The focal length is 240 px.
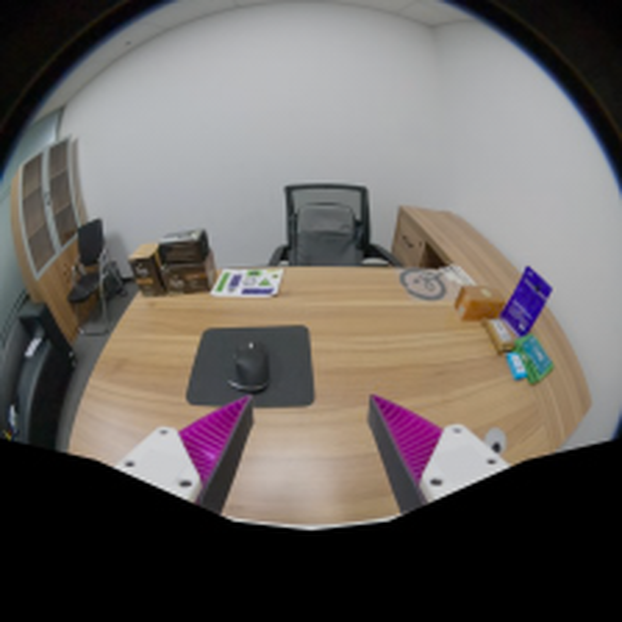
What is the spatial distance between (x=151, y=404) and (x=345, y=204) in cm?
116.1

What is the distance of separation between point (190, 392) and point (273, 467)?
224mm

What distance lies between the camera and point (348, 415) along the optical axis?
407 millimetres

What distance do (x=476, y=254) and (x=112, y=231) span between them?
9.183 ft

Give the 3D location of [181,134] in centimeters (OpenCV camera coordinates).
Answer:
(-94.3, -127.7, 120.8)

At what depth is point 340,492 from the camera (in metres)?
0.297

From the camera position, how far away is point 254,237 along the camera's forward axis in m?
1.825

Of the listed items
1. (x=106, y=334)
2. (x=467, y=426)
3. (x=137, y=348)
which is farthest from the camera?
(x=106, y=334)

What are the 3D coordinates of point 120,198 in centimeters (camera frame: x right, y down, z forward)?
(-167.3, -97.9, 143.5)

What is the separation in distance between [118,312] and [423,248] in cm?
244.0

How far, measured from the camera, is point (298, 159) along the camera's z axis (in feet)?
4.754

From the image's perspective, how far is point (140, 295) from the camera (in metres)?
0.658

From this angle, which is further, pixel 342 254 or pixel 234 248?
pixel 234 248

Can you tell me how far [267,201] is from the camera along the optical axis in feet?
5.388

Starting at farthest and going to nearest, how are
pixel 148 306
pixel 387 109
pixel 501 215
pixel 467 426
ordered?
pixel 387 109 → pixel 501 215 → pixel 148 306 → pixel 467 426

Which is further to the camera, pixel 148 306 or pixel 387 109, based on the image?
pixel 387 109

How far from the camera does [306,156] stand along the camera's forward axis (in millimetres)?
1437

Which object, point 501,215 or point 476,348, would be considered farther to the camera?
point 501,215

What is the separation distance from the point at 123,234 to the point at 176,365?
204.3 centimetres

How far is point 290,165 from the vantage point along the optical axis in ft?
4.837

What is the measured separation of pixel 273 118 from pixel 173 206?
3.377 feet

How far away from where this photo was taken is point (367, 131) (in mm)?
1304

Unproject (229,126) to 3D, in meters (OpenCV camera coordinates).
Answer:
(-0.567, -1.266, 1.236)
